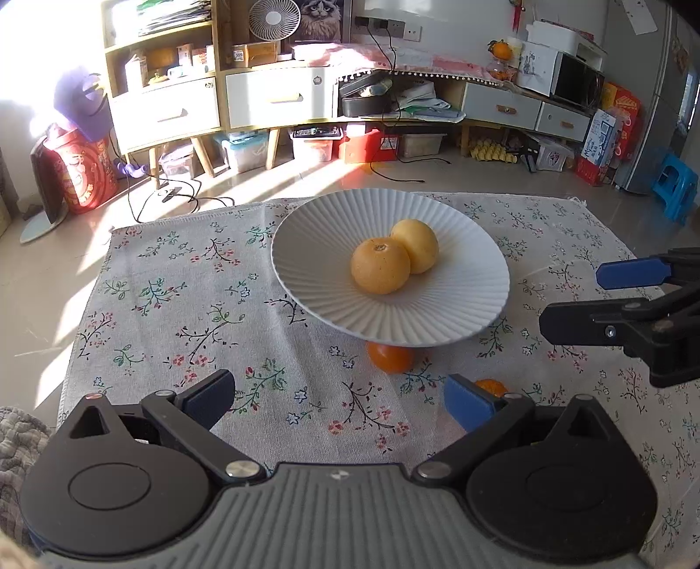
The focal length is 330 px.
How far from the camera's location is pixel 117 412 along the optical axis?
72 mm

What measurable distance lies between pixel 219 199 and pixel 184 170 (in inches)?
9.72

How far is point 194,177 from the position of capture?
1093mm

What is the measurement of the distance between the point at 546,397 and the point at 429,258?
15.9cm

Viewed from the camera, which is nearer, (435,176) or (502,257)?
(502,257)

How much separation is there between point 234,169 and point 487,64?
127.7 cm

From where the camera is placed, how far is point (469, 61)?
1127 millimetres

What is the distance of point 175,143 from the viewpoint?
969mm

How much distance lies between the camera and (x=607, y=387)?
224mm

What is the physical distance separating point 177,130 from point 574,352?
3.892 feet

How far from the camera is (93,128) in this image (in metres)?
0.787

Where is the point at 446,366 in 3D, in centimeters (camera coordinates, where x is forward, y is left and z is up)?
(24.6, -8.5, -5.3)

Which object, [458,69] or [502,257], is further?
[458,69]

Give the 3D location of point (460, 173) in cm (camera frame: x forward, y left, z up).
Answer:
(121.6, -50.3, 52.6)

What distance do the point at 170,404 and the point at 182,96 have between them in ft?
3.609

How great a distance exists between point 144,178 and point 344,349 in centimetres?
121.8

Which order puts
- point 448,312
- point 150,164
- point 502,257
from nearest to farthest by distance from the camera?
point 448,312, point 502,257, point 150,164

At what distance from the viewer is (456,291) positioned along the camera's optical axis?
0.907 feet

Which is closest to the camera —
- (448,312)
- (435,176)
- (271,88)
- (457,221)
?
(448,312)

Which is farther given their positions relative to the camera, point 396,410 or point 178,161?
point 178,161

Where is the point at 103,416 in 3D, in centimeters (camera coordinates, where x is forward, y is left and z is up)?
(6.6, 6.3, -3.1)

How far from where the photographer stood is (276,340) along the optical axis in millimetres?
250

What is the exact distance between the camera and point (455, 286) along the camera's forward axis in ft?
0.921
